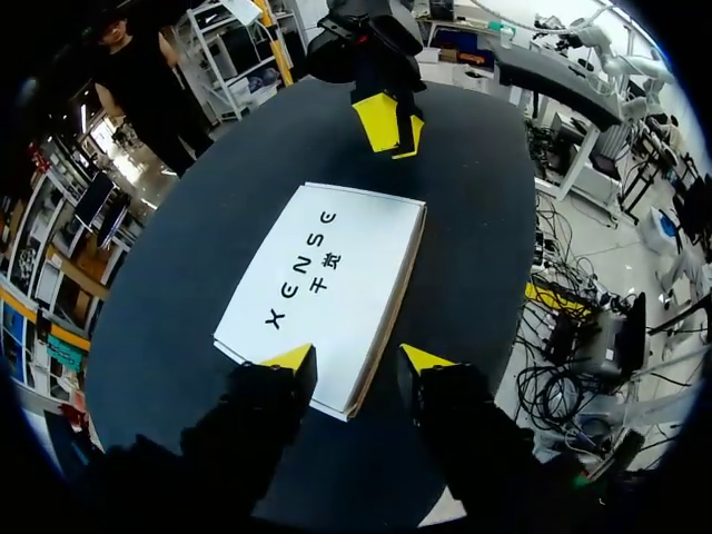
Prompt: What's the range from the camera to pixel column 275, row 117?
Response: Approximately 17.8 inches

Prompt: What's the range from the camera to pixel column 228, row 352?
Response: Approximately 6.9 inches

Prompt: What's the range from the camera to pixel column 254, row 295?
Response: Approximately 7.8 inches

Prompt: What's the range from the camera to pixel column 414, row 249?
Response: Approximately 8.5 inches

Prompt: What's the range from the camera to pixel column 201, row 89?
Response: Approximately 75.1 inches

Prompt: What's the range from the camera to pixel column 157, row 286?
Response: Approximately 10.9 inches

